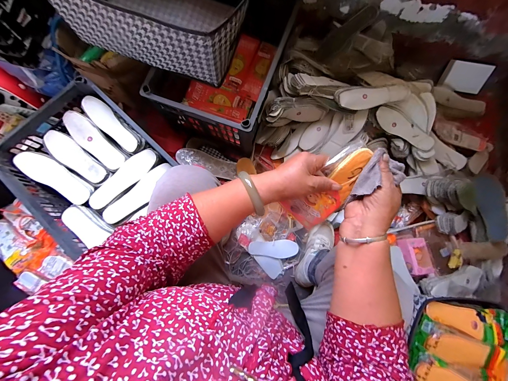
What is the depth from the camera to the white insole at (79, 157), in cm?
65.3
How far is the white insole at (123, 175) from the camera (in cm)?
64.4
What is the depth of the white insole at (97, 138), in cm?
66.4
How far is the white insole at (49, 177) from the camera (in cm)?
64.4
